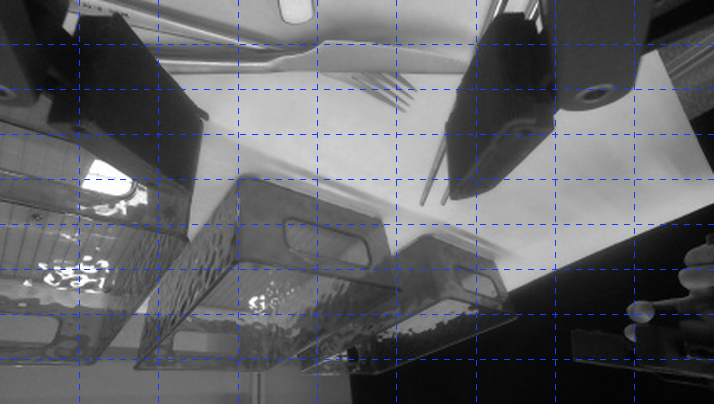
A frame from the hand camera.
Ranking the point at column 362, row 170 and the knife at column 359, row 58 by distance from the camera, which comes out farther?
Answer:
the point at column 362, row 170
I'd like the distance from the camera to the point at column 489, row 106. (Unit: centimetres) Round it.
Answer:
approx. 7 centimetres
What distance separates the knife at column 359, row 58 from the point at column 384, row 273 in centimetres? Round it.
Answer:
approx. 19 centimetres
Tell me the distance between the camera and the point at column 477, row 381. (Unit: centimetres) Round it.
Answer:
approx. 75 centimetres
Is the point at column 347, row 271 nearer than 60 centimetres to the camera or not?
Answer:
yes
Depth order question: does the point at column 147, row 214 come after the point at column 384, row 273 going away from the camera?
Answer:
no
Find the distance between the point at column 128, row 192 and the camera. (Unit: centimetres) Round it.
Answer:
approx. 20 centimetres
